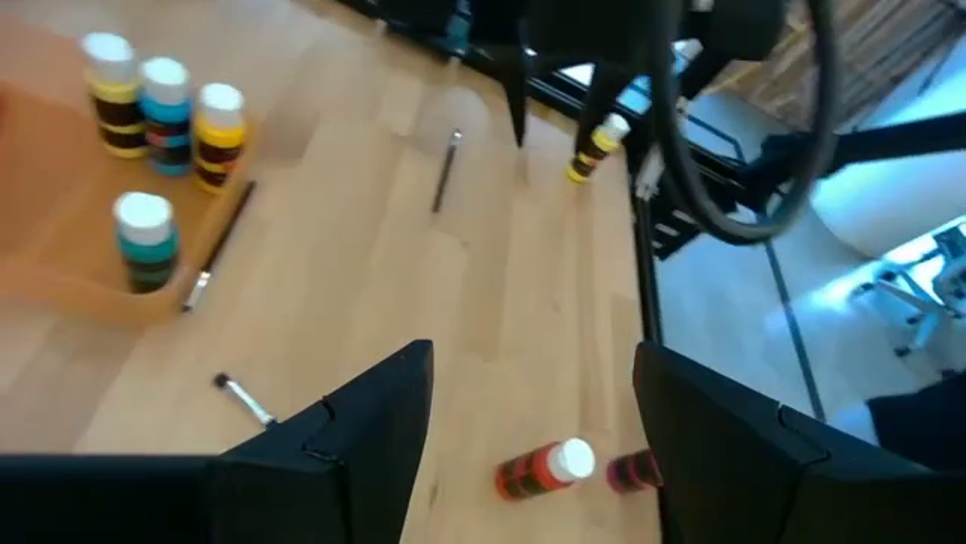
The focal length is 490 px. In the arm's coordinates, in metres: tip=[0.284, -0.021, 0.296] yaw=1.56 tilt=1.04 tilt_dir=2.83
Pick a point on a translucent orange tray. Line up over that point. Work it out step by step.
Translucent orange tray: at (65, 180)
Spot straight below the gripper: (301, 538)
Gap right in the image: about -0.229 m
Gap up in the image: about 0.232 m
Image right, in the arm's axes = (cos(yaw), sin(yaw)) = (cos(1.56), sin(1.56)) = (0.011, 1.000)
Image up, in the arm's axes = (-sin(yaw), cos(yaw)) = (-1.000, 0.011)
Move = gap right * image right + gap up * image up = -0.229 * (0.011, 1.000) + 0.232 * (-1.000, 0.011) = (-0.235, -0.226) m
Goal = tip + move = (0.284, -0.021) + (-0.235, -0.226) = (0.049, -0.247) m
Length of the move = sqrt((-0.235)^2 + (-0.226)^2) = 0.326 m
Lined up before moving (within 0.02 m)? 0.326 >= 0.02, so no
